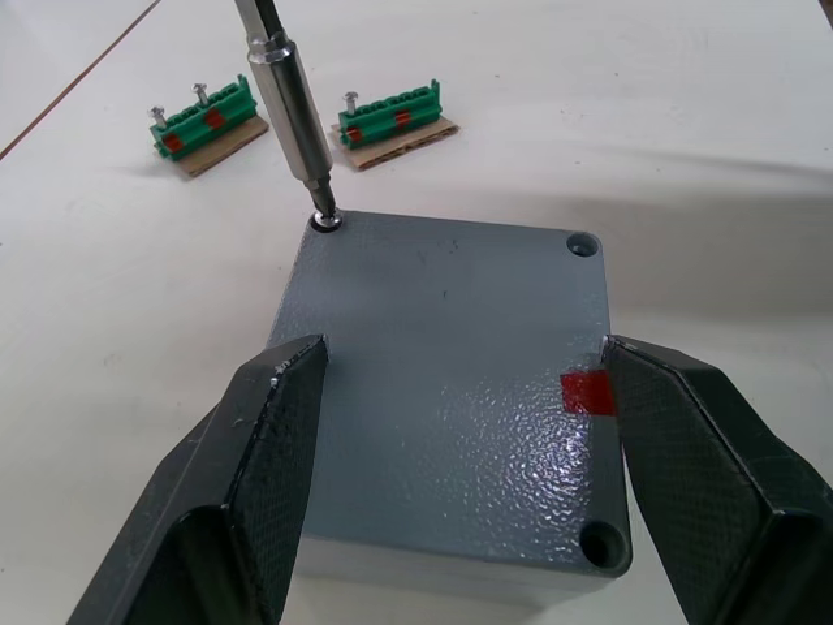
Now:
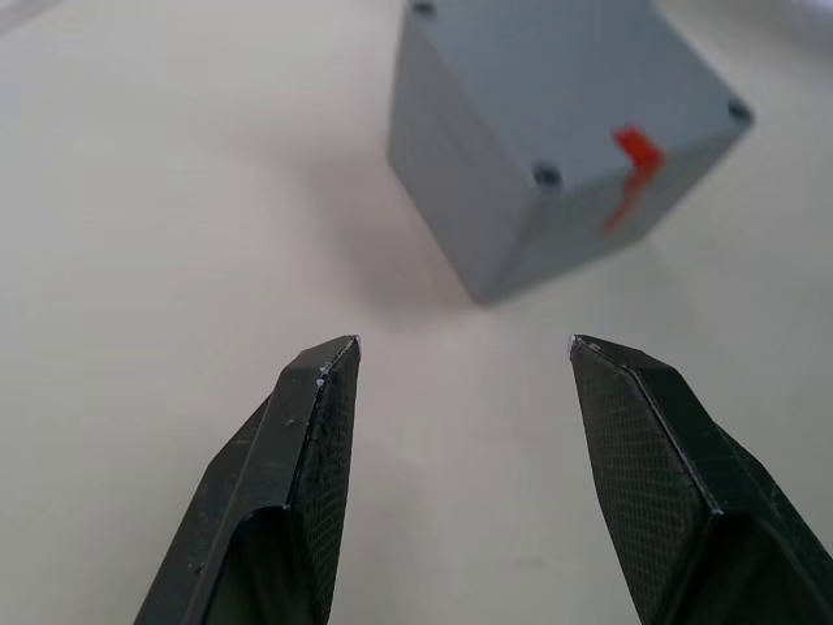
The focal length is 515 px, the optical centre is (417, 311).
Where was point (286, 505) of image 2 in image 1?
on the gripper
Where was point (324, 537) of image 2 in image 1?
on the gripper
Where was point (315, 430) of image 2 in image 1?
on the gripper
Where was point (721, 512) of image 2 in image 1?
on the gripper
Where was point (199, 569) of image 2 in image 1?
on the gripper
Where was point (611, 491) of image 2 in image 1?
on the gripper
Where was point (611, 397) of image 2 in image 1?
on the gripper
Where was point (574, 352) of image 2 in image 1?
on the gripper
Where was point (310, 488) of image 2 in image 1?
on the gripper
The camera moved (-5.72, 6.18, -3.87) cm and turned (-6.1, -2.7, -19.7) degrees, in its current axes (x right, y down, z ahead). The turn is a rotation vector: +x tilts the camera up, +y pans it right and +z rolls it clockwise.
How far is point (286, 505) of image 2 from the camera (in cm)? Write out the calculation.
Match in image 1: it moves with the camera, so can't triangulate
Depth by eye: about 5.5 cm
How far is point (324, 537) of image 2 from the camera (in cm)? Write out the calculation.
Match in image 1: it moves with the camera, so can't triangulate
Depth by eye: about 6.8 cm
